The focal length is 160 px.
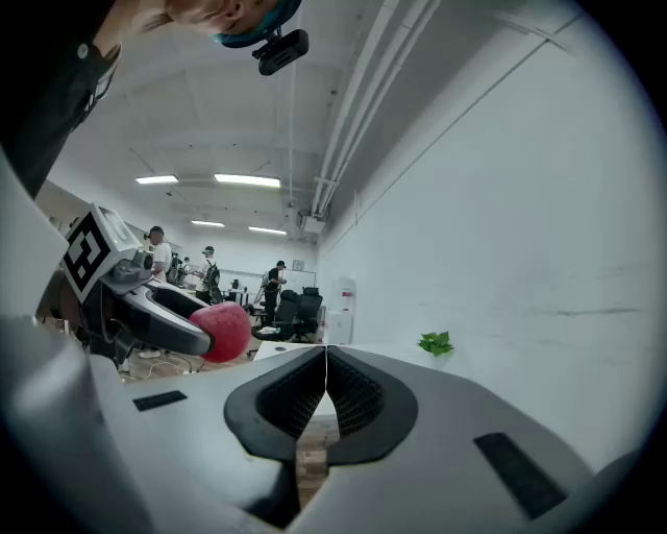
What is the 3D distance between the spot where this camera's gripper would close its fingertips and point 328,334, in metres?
1.92

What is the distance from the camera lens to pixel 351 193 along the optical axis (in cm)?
262.4

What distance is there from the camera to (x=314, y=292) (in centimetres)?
302.8

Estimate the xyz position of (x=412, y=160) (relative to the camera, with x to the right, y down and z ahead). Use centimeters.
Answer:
(66.0, -88.4, 108.8)

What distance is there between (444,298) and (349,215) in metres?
2.15

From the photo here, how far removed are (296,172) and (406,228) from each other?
2.92m

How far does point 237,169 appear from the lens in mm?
2834

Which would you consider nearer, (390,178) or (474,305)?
(474,305)

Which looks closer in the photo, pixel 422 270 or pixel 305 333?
pixel 422 270

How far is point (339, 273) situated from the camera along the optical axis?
9.258 feet

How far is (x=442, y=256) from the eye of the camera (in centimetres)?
79.9

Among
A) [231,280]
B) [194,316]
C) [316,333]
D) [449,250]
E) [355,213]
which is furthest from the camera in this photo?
[231,280]

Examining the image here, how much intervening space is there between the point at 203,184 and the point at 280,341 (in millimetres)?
4059

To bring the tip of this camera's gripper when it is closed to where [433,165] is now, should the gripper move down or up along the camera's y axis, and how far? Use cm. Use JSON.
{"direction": "up", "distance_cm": 75.1}

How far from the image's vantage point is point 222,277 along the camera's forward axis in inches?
171.15

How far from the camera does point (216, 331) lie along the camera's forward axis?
0.450 feet

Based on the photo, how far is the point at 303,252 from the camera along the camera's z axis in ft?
16.54

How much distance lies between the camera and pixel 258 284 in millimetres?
4608

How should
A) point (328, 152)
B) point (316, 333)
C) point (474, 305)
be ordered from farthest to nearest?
point (316, 333), point (328, 152), point (474, 305)

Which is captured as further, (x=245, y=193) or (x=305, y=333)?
(x=245, y=193)

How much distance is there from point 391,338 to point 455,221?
94.5 cm

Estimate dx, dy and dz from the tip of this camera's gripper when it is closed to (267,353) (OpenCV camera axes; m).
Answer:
(-0.340, 0.407, 0.619)

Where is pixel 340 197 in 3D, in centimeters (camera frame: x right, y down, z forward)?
(15.8, -155.5, 342.0)

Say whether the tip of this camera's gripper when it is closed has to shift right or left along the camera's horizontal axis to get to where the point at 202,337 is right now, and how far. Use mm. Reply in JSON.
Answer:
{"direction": "left", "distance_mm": 120}

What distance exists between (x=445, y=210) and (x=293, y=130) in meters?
2.66

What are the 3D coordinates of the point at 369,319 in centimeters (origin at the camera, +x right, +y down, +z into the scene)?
(37.0, 55.6, 153.6)

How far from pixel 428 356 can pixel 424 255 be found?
2.049ft
